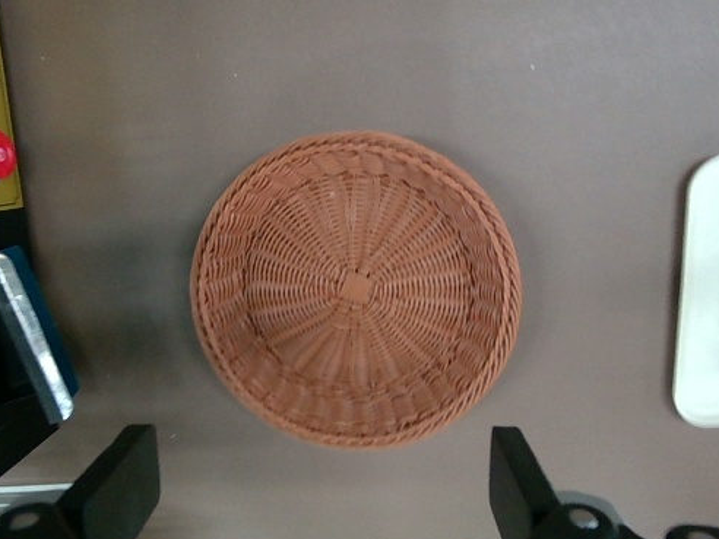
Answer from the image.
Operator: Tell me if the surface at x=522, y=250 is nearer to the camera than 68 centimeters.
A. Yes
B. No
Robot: A
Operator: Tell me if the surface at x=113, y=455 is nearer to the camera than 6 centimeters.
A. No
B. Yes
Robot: A
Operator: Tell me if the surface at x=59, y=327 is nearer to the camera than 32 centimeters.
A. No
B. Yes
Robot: A
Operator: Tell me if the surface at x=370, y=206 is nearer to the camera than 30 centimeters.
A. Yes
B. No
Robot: B
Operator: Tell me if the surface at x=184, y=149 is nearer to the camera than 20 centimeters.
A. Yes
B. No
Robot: B
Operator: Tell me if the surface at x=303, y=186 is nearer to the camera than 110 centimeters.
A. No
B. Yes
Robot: B
